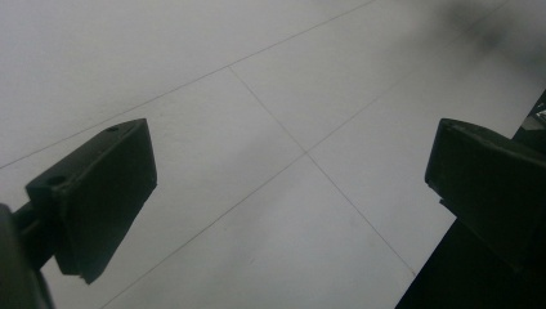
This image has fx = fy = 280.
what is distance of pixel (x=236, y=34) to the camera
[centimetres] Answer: 23.8 cm
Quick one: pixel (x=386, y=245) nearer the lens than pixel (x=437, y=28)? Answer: Yes
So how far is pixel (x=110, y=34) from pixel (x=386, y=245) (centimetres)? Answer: 24.8 cm
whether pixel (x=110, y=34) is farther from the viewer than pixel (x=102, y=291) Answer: Yes
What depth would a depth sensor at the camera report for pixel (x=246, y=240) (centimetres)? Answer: 16.4 cm
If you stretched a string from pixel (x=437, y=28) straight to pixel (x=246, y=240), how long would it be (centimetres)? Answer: 32.4 cm
